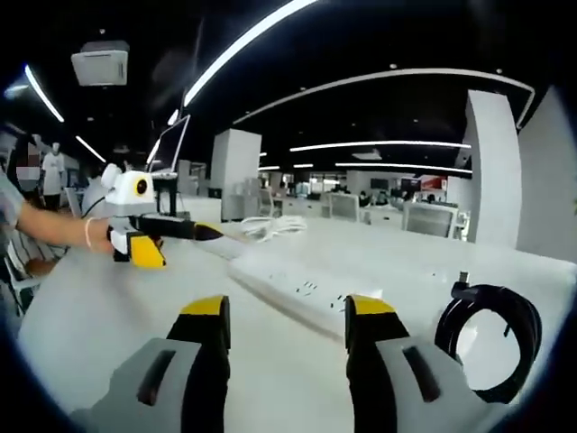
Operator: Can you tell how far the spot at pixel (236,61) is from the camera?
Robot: 6.9 feet.
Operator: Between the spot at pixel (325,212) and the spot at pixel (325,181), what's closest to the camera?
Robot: The spot at pixel (325,212).
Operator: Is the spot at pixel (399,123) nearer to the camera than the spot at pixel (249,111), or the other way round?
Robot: The spot at pixel (399,123).
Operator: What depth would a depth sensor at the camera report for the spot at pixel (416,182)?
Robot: 13.7 feet.
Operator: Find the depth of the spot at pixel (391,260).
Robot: 1.3 feet.
